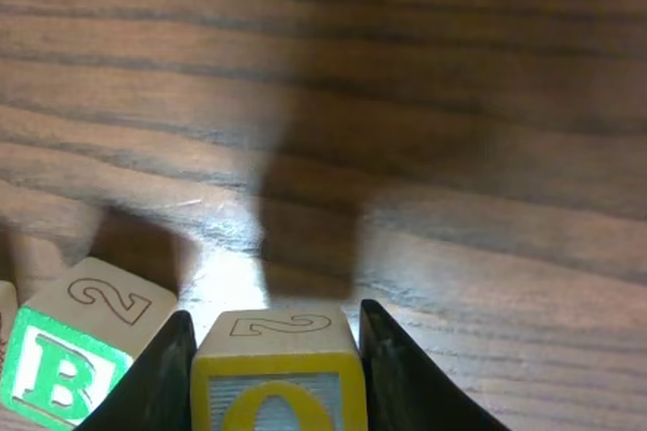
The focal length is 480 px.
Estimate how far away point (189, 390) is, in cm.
7.9
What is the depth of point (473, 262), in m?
0.119
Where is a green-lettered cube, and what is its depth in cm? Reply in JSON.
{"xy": [89, 322], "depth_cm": 11.2}
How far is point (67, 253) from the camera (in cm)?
13.8
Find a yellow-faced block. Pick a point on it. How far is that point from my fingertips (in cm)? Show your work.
Where the fingertips would meet: pixel (264, 348), depth ≈ 9.5 cm
Yellow-faced block: pixel (278, 374), depth ≈ 8.1 cm
Forward = object depth - fingertip depth = 8.1 - 9.5 = -1.4 cm
Right of the fingertips ≈ 0.2 cm
Down from the fingertips ≈ -0.1 cm
Total distance = √(forward² + right² + down²) = √((-1.4)² + 0.2² + (-0.1)²) = 1.4 cm
